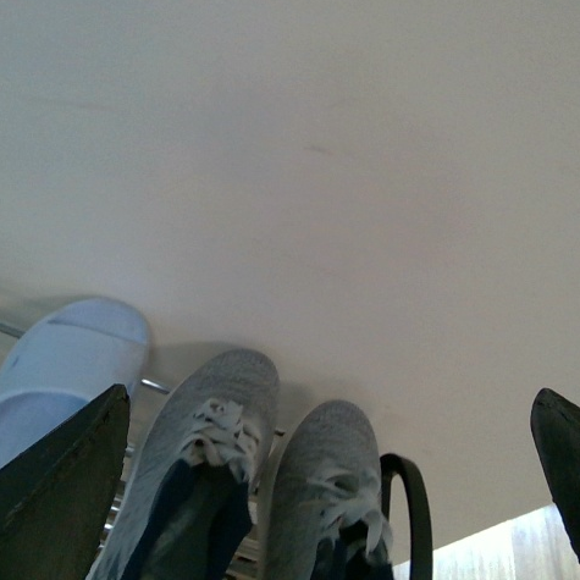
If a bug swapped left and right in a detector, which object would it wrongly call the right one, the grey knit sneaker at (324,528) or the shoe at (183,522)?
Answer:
The shoe.
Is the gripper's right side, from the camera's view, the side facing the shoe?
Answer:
No.
